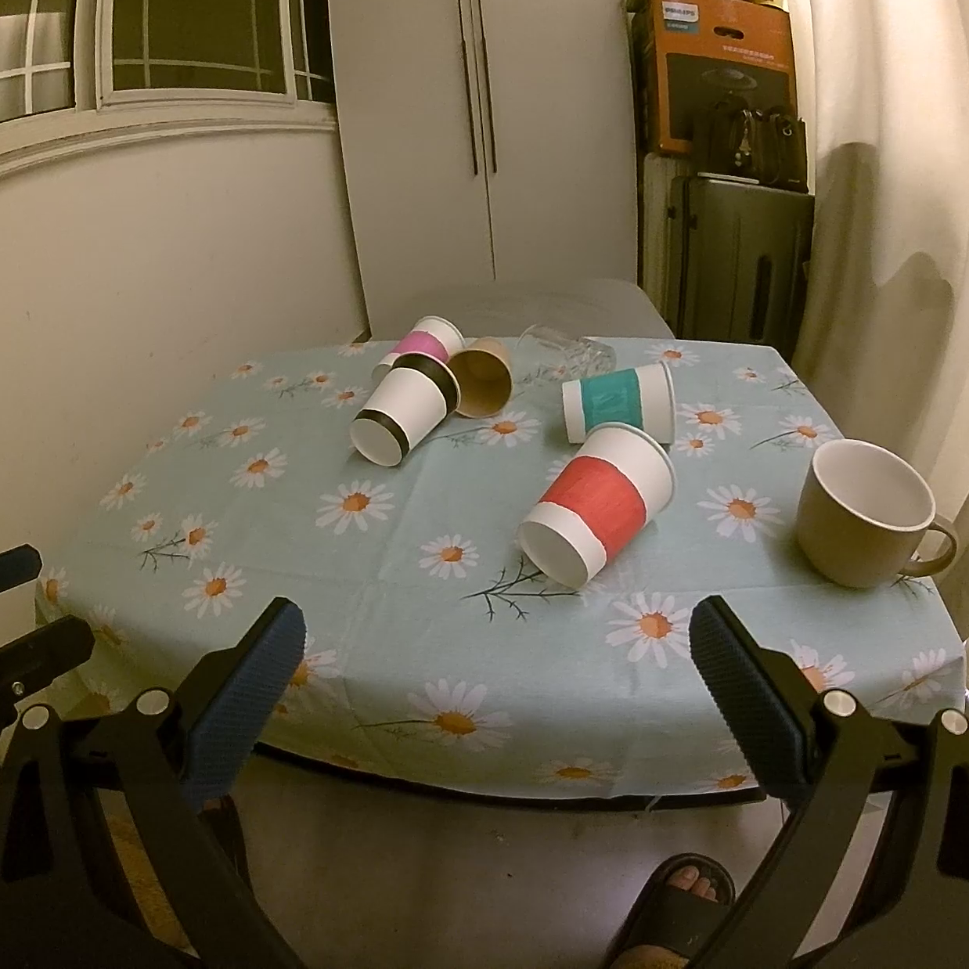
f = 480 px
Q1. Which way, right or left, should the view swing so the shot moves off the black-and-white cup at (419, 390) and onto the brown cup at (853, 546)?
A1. right

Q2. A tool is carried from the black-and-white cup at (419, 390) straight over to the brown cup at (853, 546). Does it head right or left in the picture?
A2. right

